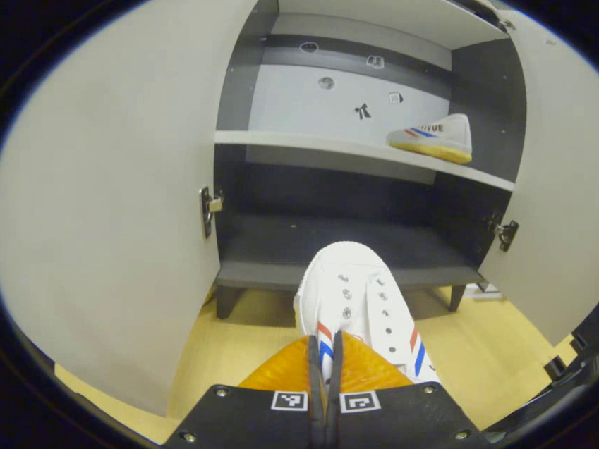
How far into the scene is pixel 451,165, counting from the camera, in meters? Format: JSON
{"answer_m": 0.228}
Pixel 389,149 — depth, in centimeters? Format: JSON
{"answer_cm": 21.6}
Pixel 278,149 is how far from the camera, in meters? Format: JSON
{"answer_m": 0.473}
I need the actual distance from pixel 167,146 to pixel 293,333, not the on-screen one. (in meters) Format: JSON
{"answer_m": 0.319}
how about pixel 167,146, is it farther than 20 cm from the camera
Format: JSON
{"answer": false}
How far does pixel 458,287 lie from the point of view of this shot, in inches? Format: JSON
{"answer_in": 13.5}
